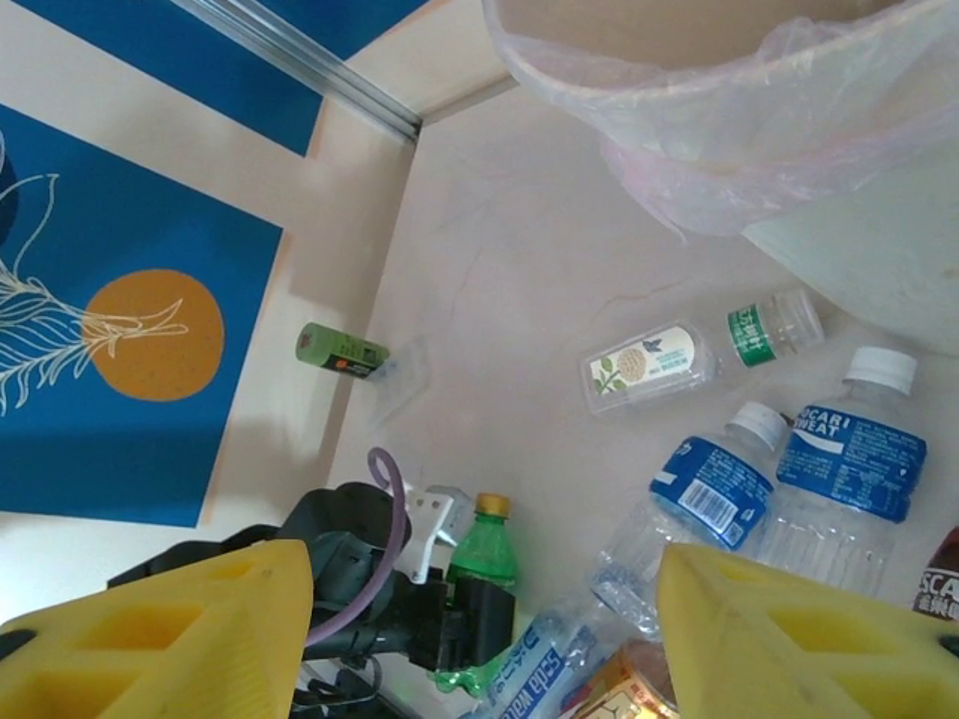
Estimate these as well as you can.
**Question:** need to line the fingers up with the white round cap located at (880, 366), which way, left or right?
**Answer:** right

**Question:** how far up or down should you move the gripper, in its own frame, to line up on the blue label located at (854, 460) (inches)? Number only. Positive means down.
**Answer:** 4.3

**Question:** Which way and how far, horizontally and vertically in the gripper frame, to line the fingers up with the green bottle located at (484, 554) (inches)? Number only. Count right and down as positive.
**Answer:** [0.1, 11.2]

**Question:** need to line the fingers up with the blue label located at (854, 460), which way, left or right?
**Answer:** right

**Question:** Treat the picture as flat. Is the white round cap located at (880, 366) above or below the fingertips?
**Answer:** Above.

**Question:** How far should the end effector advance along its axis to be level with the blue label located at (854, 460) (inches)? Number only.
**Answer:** 7.1

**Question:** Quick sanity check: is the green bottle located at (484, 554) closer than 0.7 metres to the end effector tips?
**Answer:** Yep.

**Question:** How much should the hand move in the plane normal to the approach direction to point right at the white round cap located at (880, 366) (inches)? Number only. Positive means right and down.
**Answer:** [8.6, 2.9]

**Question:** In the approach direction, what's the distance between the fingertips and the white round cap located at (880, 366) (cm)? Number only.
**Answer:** 21.8

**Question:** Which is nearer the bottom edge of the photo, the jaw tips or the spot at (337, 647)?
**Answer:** The spot at (337, 647).

